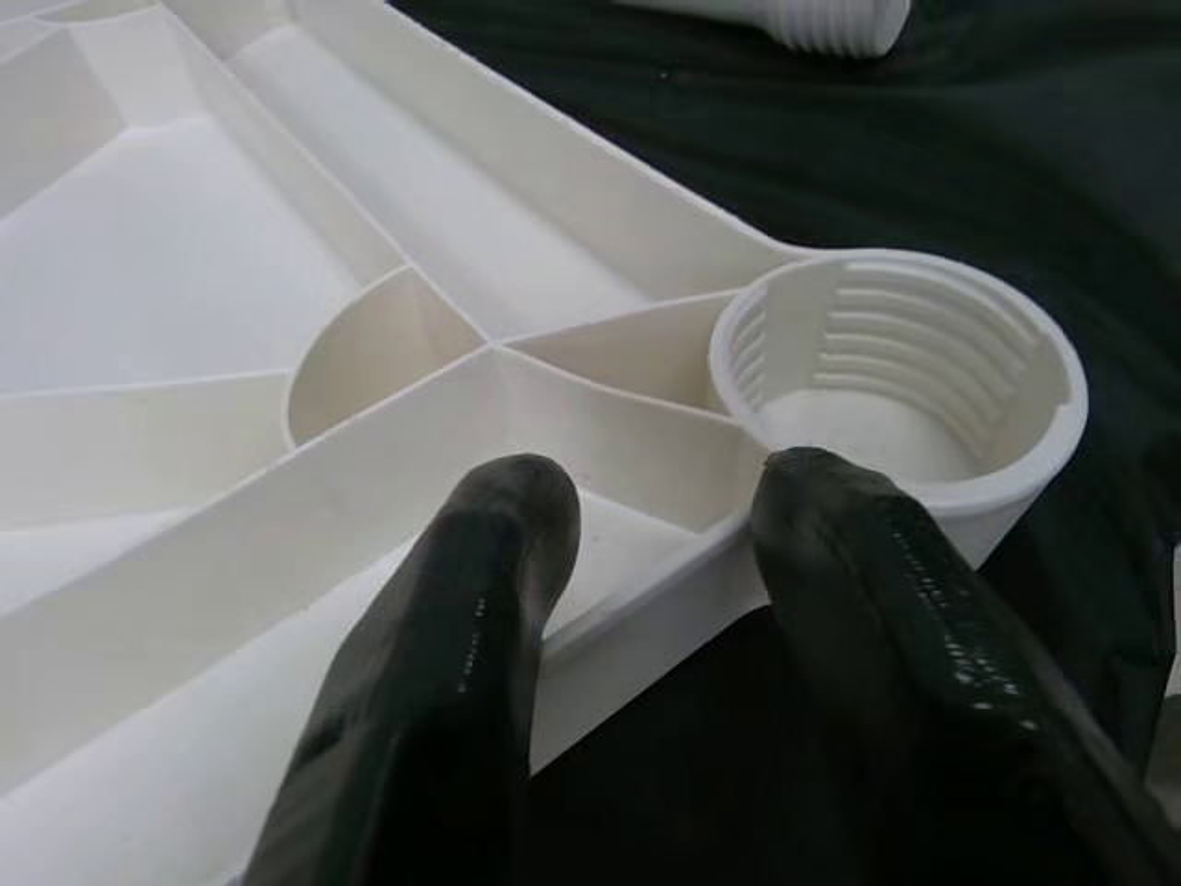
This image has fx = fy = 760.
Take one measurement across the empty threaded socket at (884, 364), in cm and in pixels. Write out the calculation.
Physical size ≈ 5.3 cm
Opposite edges: (749, 287), (1062, 466)
Size in the image = √((1062 − 749)² + (466 − 287)²) = 361 px
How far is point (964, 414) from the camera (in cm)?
12.7
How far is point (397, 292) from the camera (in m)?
0.144
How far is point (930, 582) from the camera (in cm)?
6.3
